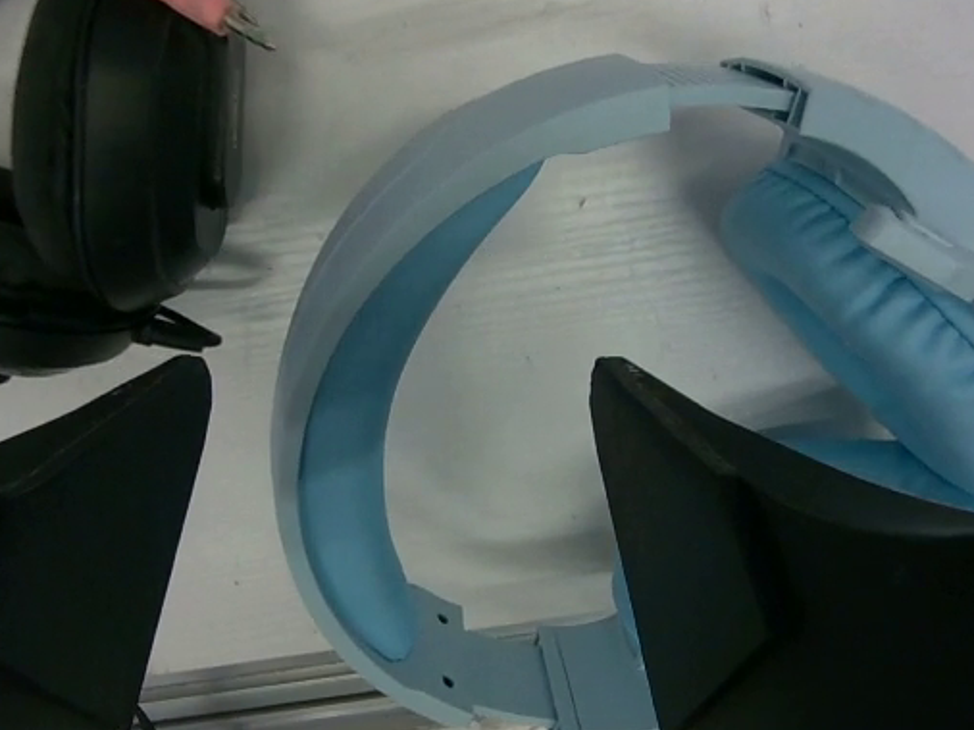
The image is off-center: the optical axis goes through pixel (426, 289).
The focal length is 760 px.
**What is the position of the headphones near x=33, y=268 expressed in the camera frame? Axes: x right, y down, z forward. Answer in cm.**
-9.7, -0.5, 18.5

